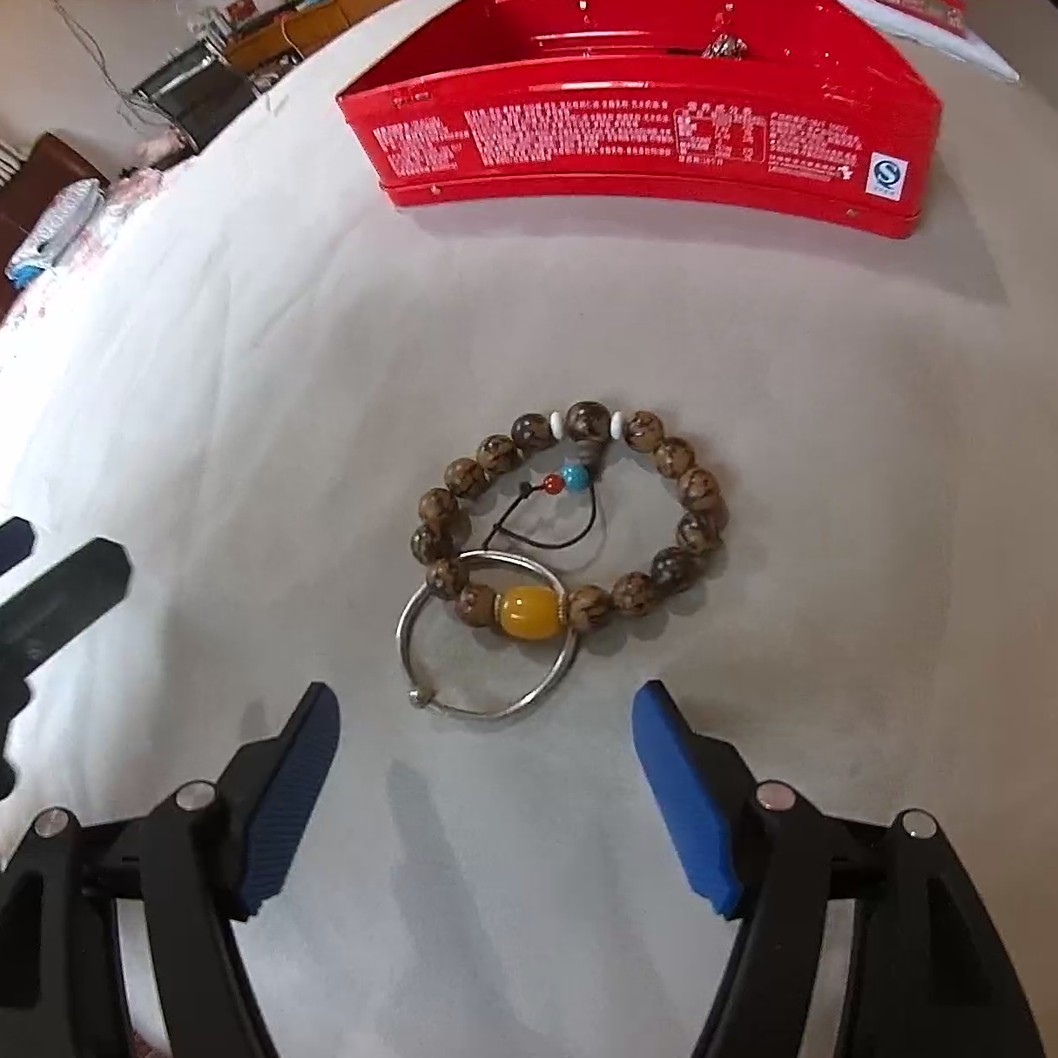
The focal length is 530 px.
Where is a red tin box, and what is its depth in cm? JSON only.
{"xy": [541, 128], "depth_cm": 15.8}
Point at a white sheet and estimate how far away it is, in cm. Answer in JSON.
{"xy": [279, 458], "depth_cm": 18.3}
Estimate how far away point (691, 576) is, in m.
0.124
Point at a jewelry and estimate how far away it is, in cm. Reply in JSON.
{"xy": [546, 611], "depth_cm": 12.7}
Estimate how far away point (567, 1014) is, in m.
0.099
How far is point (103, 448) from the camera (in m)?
0.231
